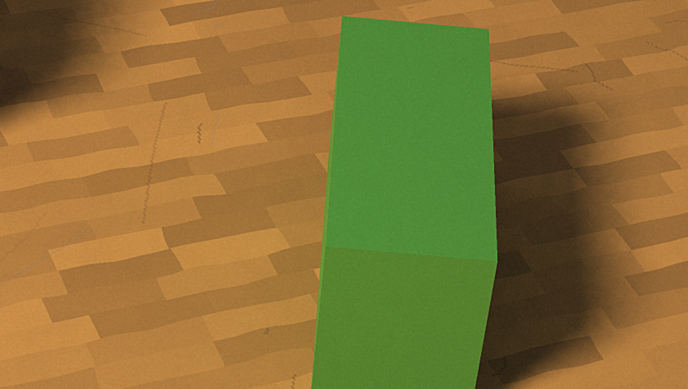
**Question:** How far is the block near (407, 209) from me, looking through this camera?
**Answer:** Looks like 470 millimeters.

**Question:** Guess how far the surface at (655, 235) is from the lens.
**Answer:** 554 millimeters.

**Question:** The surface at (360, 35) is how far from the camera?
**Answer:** The surface at (360, 35) sits about 527 millimeters away.

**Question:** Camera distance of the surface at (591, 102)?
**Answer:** About 603 millimeters.

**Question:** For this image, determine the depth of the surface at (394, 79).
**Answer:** Roughly 512 millimeters from the viewpoint.

